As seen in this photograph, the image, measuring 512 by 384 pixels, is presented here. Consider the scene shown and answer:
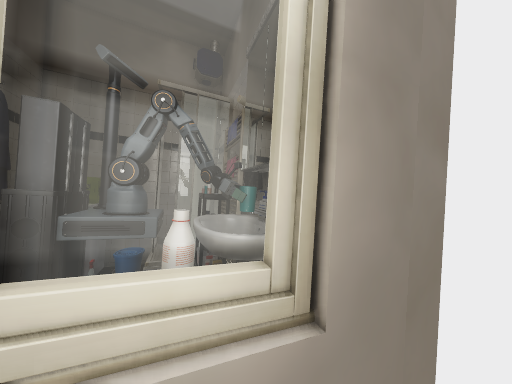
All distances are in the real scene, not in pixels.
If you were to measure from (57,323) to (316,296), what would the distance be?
396 millimetres

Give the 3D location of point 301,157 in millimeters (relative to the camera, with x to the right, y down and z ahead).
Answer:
(88, -67, 361)

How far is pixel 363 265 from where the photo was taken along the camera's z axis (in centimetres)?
37.8

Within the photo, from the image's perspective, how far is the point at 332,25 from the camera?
37.6 centimetres

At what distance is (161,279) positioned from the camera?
0.917 feet

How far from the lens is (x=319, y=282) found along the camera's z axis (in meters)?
0.36

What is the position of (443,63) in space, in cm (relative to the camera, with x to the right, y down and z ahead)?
(48.3, -33.1, 47.9)

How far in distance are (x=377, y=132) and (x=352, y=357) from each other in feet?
1.50

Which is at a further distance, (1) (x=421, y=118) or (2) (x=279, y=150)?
(1) (x=421, y=118)

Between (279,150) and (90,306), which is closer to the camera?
(90,306)

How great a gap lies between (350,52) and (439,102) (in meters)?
0.32

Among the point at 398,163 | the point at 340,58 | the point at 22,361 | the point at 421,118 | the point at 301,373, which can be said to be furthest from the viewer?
the point at 421,118

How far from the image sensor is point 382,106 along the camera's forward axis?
0.39 m

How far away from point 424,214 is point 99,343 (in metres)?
0.67

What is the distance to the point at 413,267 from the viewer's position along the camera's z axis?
1.458 feet

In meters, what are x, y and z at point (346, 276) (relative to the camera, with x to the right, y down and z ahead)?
(0.175, 0.164, 0.361)

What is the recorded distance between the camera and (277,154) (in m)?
0.36

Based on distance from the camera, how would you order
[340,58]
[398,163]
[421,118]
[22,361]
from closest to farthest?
[22,361] → [340,58] → [398,163] → [421,118]

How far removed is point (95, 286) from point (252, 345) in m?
0.25

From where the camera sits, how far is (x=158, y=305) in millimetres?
276

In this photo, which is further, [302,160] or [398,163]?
[398,163]

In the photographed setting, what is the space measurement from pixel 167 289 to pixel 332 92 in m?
0.45

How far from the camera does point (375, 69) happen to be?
1.253ft
